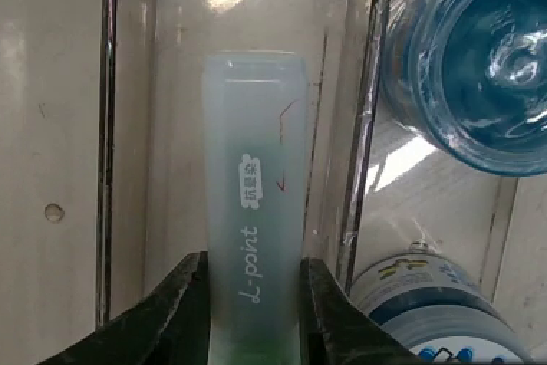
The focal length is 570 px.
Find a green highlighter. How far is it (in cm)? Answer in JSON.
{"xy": [254, 92], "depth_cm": 12.0}
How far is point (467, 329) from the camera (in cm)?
18.0
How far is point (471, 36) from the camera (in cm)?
15.4
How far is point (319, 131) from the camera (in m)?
0.233
